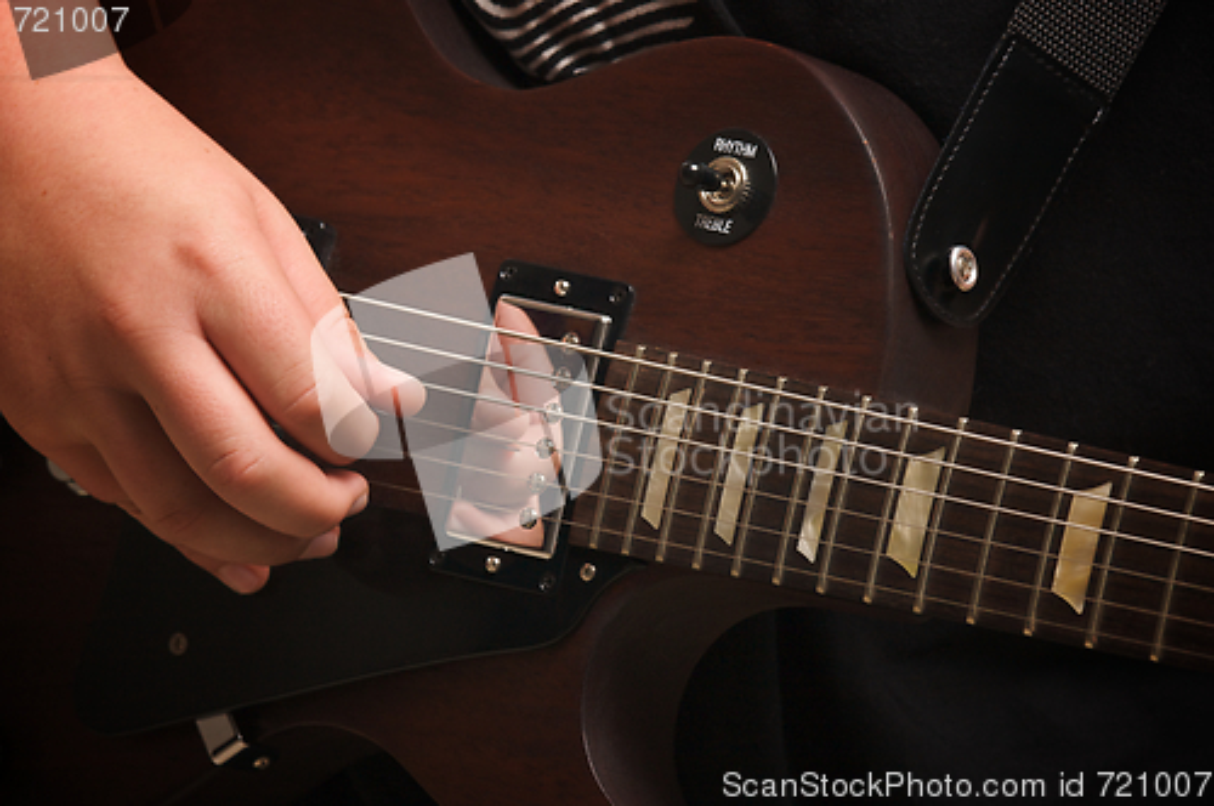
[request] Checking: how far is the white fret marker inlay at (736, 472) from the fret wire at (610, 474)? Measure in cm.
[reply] 3 cm
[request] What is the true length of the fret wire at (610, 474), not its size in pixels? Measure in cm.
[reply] 6 cm
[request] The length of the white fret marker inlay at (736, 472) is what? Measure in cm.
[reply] 4 cm
